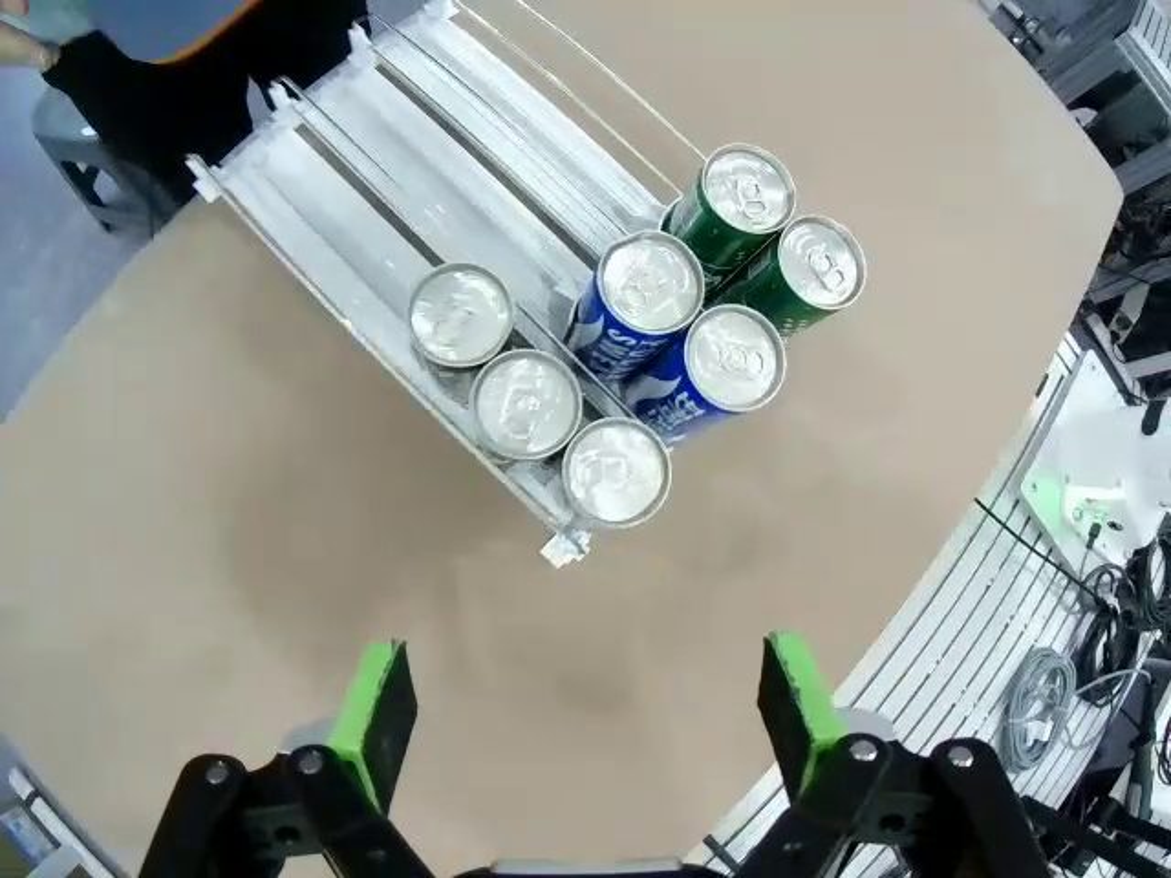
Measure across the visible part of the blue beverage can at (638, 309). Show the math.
Physical size ≈ 4.7 cm
Edge pixels: (598, 264), (667, 341)
Apparent size = sqrt((667 - 598)^2 + (341 - 264)^2) = 103 px
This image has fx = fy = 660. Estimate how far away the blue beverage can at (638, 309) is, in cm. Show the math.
Distance = focal length * physical size / apparent size = 660 * 4.7 / 103 = 30.1 cm
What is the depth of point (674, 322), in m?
0.300
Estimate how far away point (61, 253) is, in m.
1.173
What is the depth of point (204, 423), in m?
0.392
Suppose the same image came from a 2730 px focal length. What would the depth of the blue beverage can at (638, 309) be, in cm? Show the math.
Distance = focal length * physical size / apparent size = 2730 * 4.7 / 103 = 124.6 cm
